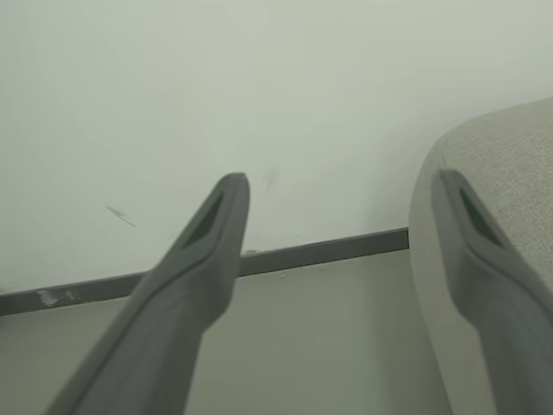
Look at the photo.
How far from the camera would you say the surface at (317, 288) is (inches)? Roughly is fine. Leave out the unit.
33
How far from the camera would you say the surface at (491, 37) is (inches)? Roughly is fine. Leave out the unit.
25
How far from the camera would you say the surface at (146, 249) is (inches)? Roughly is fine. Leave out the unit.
34
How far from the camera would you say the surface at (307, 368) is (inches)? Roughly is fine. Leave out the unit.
28
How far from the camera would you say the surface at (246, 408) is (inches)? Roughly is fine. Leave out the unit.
26
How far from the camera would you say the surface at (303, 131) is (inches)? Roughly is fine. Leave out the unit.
29
